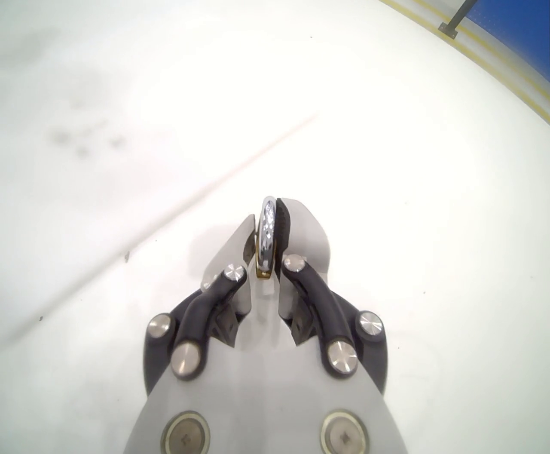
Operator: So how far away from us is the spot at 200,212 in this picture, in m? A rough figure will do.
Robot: Approximately 0.15 metres.
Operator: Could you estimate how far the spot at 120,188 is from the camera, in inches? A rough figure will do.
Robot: About 6 inches from the camera.
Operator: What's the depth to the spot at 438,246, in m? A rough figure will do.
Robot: Looks like 0.16 metres.
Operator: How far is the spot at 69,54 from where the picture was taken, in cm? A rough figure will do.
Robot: The depth is 18 centimetres.
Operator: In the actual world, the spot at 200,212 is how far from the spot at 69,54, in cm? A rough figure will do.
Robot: Around 22 centimetres.
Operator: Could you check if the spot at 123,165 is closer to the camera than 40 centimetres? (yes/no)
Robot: Yes.
